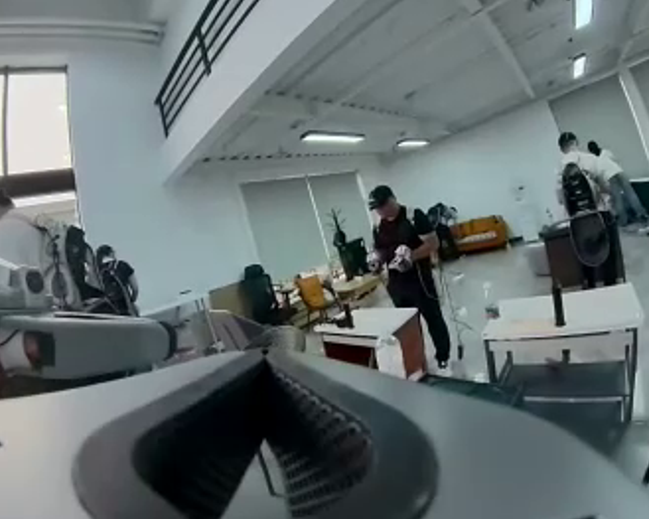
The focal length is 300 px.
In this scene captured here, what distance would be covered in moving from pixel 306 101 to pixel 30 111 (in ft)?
12.739

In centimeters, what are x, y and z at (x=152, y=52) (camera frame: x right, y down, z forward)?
(-271.1, -330.6, 356.1)

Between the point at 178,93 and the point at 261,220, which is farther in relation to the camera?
the point at 261,220

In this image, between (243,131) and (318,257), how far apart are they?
9.445 ft

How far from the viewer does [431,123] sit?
16.079 feet

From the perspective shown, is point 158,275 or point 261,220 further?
point 261,220

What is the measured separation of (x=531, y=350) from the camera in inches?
49.75

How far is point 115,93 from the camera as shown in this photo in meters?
3.201

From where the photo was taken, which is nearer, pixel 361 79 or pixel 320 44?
pixel 320 44

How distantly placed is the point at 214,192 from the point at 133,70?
2357mm

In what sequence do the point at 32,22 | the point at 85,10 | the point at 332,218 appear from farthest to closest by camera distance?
the point at 332,218, the point at 85,10, the point at 32,22

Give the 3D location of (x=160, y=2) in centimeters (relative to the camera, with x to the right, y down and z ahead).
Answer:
(-222.4, -359.0, 283.4)

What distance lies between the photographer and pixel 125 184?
333.2 cm

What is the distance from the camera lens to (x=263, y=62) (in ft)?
5.946

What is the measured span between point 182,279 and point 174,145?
71.55 inches

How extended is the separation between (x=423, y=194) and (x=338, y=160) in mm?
1740

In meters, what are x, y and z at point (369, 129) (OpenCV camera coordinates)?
(0.748, -1.984, 4.349)

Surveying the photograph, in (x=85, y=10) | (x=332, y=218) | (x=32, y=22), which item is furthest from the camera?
(x=332, y=218)

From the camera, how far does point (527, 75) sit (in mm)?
3877

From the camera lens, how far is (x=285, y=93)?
109.48 inches

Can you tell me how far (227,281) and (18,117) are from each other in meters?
3.903

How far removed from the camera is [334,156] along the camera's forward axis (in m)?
5.722

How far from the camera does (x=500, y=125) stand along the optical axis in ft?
16.091
